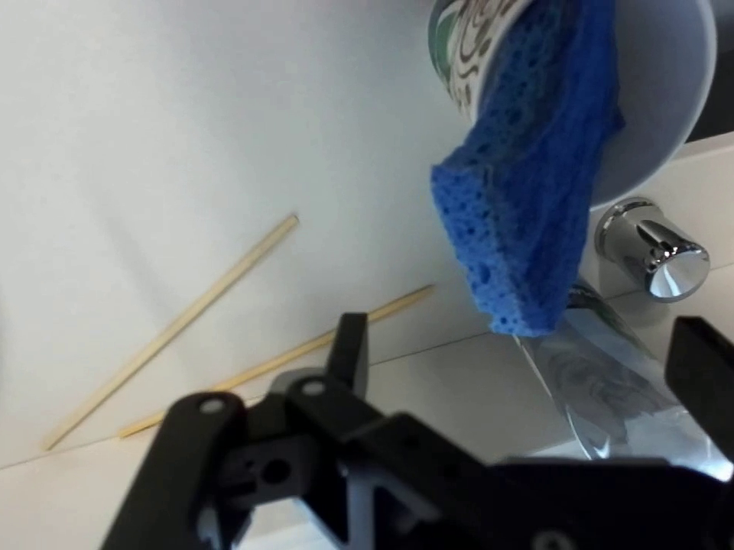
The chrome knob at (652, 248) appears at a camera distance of 313 mm.
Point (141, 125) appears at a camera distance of 273 mm.
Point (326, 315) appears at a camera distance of 353 mm.
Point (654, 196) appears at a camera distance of 351 mm.
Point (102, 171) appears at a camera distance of 282 mm.
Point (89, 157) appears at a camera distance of 277 mm.
